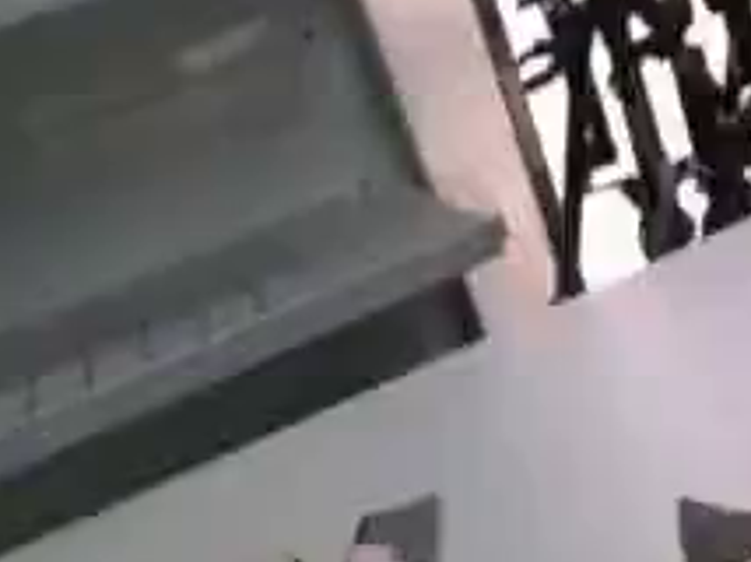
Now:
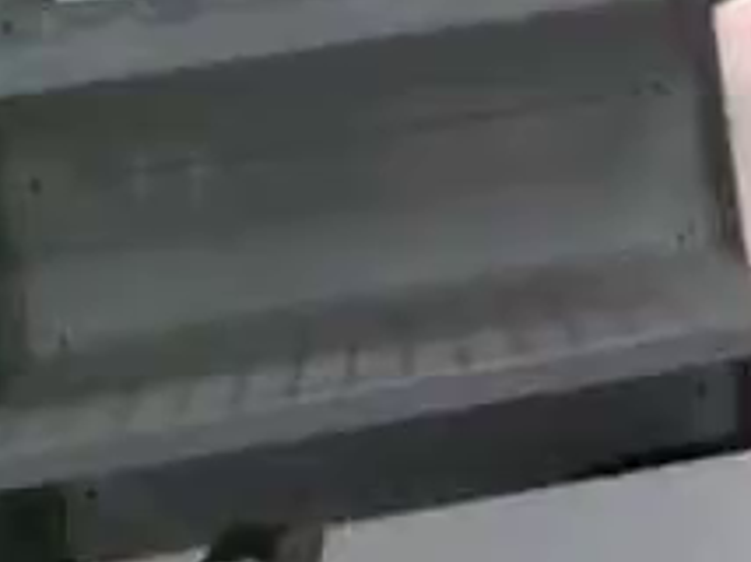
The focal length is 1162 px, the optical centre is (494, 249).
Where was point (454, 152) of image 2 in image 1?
[106, 144]
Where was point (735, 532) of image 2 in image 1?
[388, 466]
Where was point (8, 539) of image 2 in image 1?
out of view
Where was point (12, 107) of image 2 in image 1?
out of view
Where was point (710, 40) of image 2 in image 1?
out of view
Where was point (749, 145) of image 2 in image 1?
[411, 75]
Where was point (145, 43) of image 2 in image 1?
out of view
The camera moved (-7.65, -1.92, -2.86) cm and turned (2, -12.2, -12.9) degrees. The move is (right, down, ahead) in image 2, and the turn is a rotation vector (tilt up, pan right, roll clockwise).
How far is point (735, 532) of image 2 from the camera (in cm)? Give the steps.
In image 1: (388, 466)
Lens distortion: small
With the camera's turn undone = (388, 466) rotated by (-2, 12.2, 12.9) degrees = (584, 506)
Shift in x = 584 − 735 = -151 px
Pixels from centre = 584 − 494 = 90 px
Depth = (focal length × move right − pixels from centre × move ahead) ÷ shift = (1162 × (-7.65) − 90 × (-2.86)) ÷ (-151) = (-8889.3 − (-257.4)) ÷ (-151) = -8631.9 ÷ (-151) = 57.2 cm
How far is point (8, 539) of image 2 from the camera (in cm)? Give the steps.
In image 1: out of view, so can't triangulate
Depth ≈ 137.3 cm
